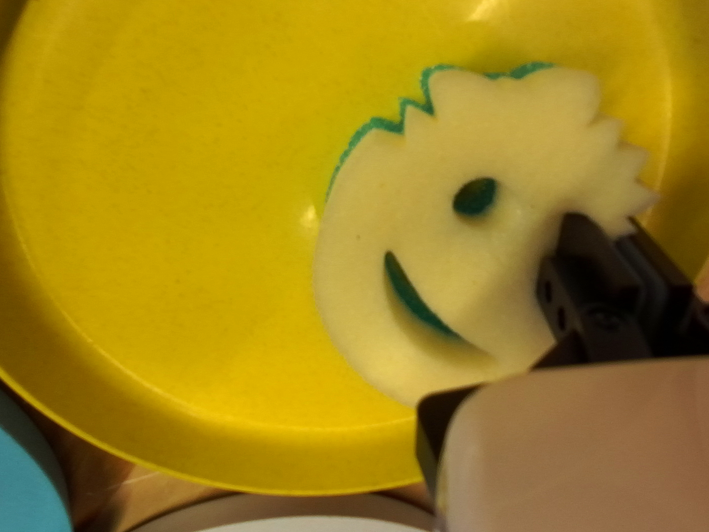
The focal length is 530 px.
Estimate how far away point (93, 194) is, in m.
0.163
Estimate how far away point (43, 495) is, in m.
0.232
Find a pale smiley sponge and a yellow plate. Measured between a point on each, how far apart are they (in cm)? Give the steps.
Pale smiley sponge: at (463, 179), depth ≈ 14.1 cm
Yellow plate: at (136, 122), depth ≈ 15.4 cm
Gap in the image plane ≈ 9.5 cm
Depth gap = 15.4 − 14.1 = 1.3 cm
Total distance = √(gap in the image plane² + depth gap²) = √(9.5² + 1.3²) = 9.6 cm
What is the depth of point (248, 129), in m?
0.160
